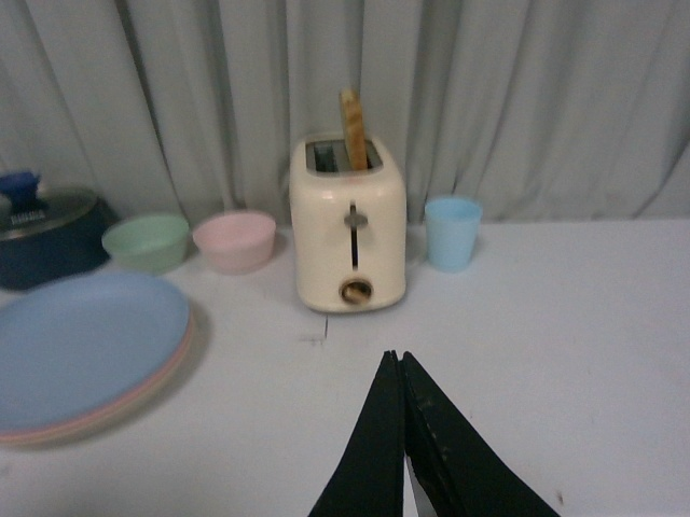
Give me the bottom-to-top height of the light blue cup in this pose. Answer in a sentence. I'd say 7.9 cm.
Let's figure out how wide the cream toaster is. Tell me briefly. 12.4 cm
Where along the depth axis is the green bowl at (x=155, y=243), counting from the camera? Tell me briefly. Looks like 66.8 cm.
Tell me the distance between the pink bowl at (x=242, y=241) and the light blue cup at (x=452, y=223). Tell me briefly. Estimated: 32.0 cm.
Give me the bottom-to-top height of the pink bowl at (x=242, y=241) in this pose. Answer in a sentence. Its top is 4.3 cm up.
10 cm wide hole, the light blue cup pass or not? yes
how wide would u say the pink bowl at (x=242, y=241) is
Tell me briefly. About 11.3 cm, judging by the image.
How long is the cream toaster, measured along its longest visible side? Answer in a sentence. It comes to about 20.8 cm.
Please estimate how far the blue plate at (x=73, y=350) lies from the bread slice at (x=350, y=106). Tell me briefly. Straight line: 40.6 cm.
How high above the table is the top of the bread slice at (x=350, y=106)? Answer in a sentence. Its top is 23.1 cm up.
